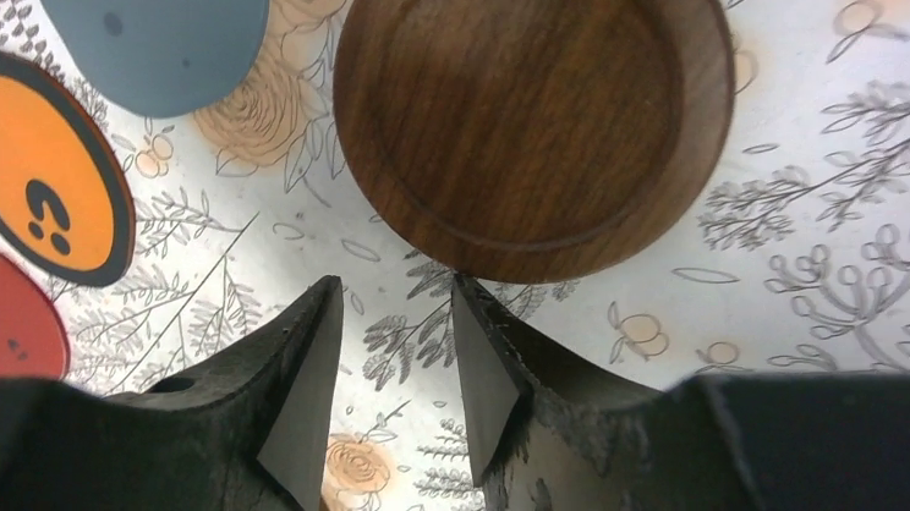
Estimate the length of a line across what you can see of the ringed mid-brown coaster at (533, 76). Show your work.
Physical size ≈ 8.9 cm
Edges: (335, 103), (732, 103)
Apparent size = 732 − 335 = 397 px
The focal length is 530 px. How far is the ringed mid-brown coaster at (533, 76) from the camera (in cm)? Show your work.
Depth = focal length × physical size ÷ apparent size = 530 × 8.9 ÷ 397 = 11.9 cm
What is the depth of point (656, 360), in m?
0.141
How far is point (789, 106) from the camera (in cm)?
10.8
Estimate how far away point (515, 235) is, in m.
0.133
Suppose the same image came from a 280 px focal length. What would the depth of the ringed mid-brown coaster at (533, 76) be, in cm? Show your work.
Depth = focal length × physical size ÷ apparent size = 280 × 8.9 ÷ 397 = 6.3 cm
